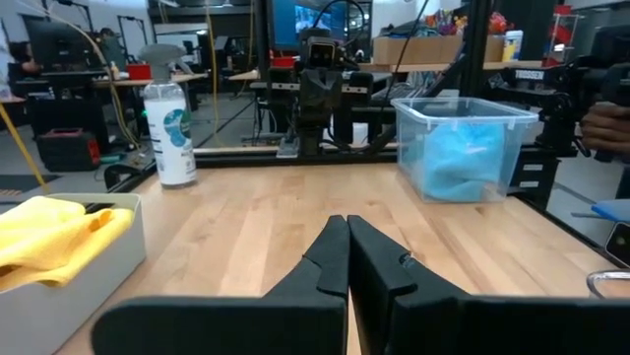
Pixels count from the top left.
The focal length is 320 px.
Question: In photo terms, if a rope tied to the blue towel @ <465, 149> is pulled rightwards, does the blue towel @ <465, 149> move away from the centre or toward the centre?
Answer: Away from the centre

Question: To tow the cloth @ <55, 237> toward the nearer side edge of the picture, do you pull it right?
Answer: No

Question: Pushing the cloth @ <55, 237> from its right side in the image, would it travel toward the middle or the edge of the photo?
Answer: The edge

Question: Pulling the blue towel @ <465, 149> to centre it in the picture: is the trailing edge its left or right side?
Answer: Right

